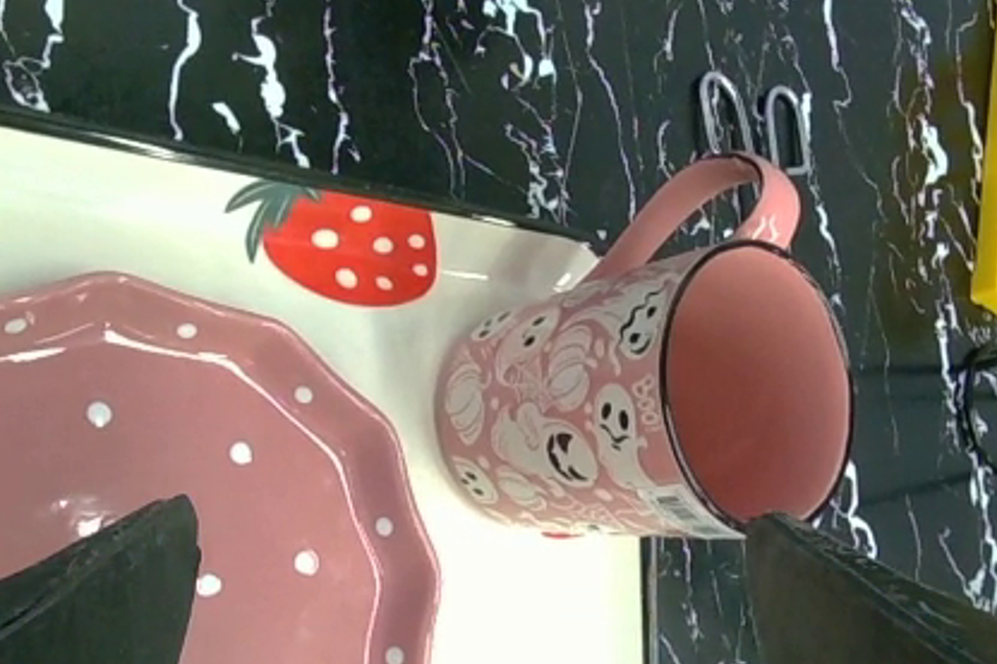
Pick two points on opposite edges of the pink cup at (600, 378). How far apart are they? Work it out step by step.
Physical size ~ 13.7 cm
Edge pixels: (437, 422), (833, 317)
Size in pixels = sqrt((833 - 437)**2 + (422 - 317)**2) = 410 px
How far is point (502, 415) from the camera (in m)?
0.31
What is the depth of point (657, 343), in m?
0.25
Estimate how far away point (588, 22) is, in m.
0.41
